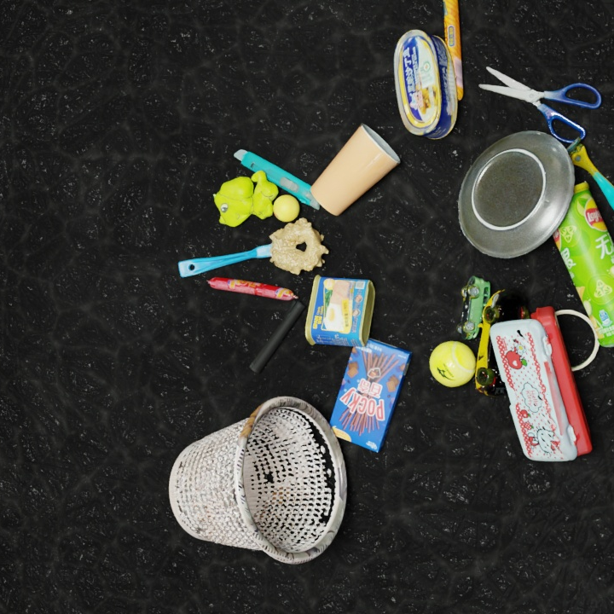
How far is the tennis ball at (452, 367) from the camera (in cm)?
111.0
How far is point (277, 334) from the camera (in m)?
1.20
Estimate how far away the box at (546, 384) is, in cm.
105.1
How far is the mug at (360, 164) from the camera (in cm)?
114.0
